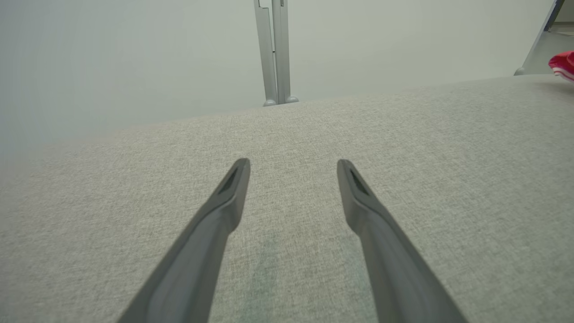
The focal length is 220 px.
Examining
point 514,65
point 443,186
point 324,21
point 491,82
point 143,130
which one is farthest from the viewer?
point 514,65

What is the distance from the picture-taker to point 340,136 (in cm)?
22.3

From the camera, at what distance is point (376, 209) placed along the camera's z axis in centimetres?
7.7

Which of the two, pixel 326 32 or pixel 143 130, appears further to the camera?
pixel 326 32

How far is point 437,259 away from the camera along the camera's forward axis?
11.9 cm

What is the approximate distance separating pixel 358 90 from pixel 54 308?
2.398ft

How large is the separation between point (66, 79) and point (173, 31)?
271 millimetres

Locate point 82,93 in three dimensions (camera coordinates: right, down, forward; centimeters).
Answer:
(-48.5, -14.5, 50.3)

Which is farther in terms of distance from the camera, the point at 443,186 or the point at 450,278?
the point at 443,186

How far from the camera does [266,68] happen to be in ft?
1.92

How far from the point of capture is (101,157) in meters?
0.23

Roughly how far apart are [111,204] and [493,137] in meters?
0.34

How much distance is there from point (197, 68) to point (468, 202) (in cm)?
57.8

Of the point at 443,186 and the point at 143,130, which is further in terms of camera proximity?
the point at 143,130

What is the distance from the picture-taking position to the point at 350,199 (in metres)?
0.09

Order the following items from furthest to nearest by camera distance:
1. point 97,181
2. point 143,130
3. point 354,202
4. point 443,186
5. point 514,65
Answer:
point 514,65 > point 143,130 > point 97,181 > point 443,186 > point 354,202

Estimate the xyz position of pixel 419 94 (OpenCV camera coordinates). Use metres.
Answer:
(0.196, -0.088, 0.318)

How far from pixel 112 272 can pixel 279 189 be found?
0.11 metres

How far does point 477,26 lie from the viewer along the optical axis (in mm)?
654

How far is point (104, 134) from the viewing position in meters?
0.28

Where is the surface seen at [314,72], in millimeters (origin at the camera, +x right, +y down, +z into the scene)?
(79, -233, 619)

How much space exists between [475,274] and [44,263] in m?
0.26

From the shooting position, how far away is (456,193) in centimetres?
15.3
